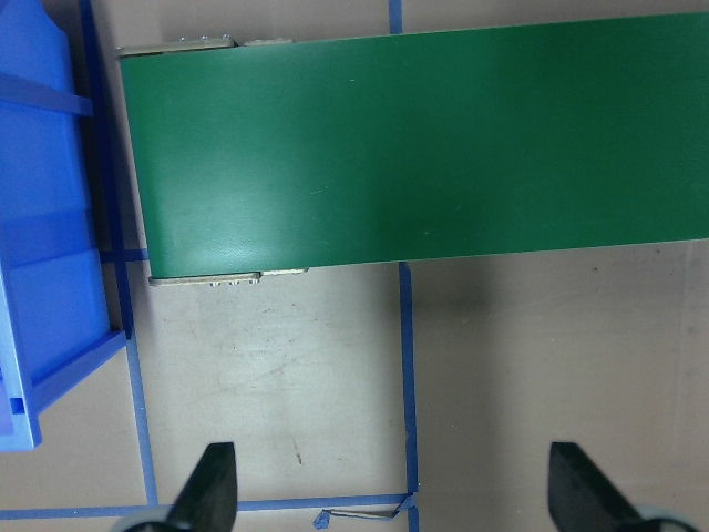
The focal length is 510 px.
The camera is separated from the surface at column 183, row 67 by 341 millimetres.
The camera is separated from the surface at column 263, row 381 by 455 millimetres.
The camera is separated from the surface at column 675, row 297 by 440 millimetres.
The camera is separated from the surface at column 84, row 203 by 409 millimetres.
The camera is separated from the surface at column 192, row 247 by 363 millimetres.
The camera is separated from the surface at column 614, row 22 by 337 millimetres.
